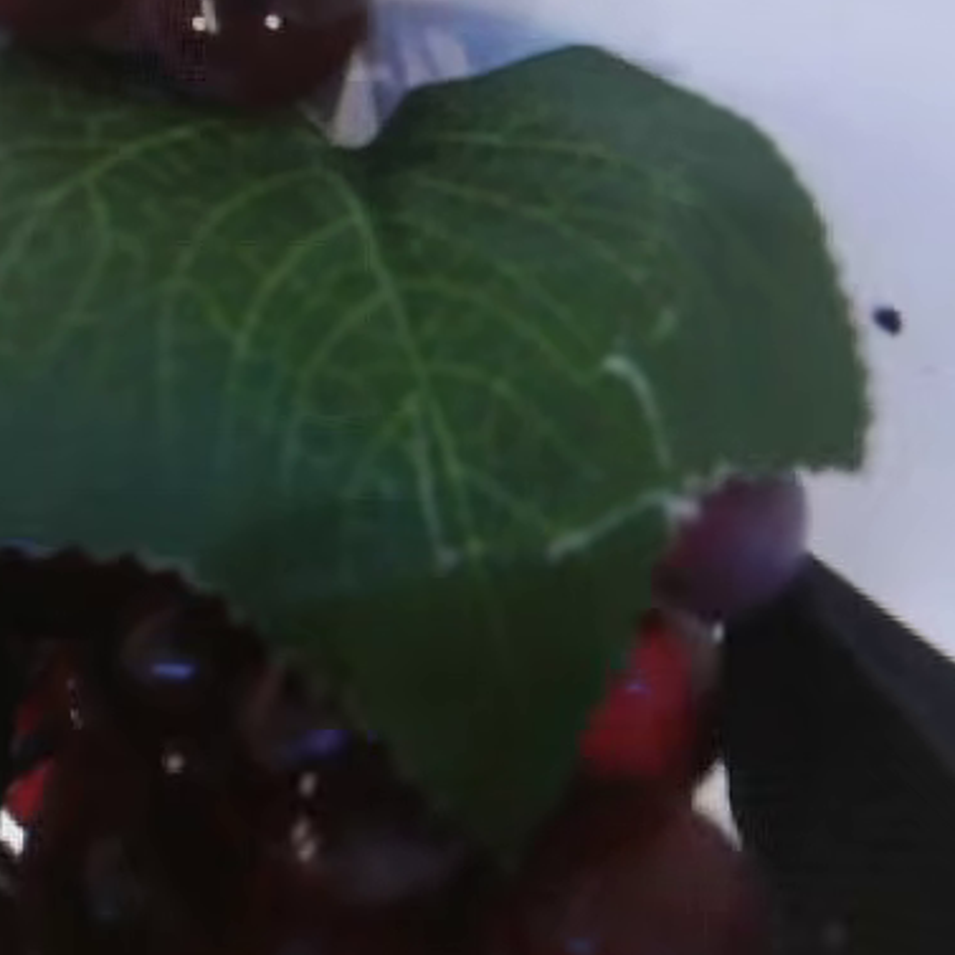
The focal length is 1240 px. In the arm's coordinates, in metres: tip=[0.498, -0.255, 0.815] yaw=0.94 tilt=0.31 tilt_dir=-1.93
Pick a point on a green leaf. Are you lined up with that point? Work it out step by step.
Green leaf: at (368, 391)
Going straight down, the gripper lands at: (360, 577)
Offset right in the image ≈ 0.007 m
Offset up in the image ≈ 0.039 m
Image right, in the arm's axes = (cos(yaw), sin(yaw)) = (cos(0.94), sin(0.94)) = (0.590, 0.808)
Image up, in the arm's axes = (-sin(yaw), cos(yaw)) = (-0.808, 0.590)
Move = offset right × image right + offset up × image up = 0.007 × (0.590, 0.808) + 0.039 × (-0.808, 0.590) = (-0.027, 0.029) m
New position = tip + move = (0.498, -0.255) + (-0.027, 0.029) = (0.471, -0.226) m
Length of the move = √((-0.027)² + 0.029²) = 0.040 m
Lined up (within 0.02 m)? 0.040 ≥ 0.02, so no
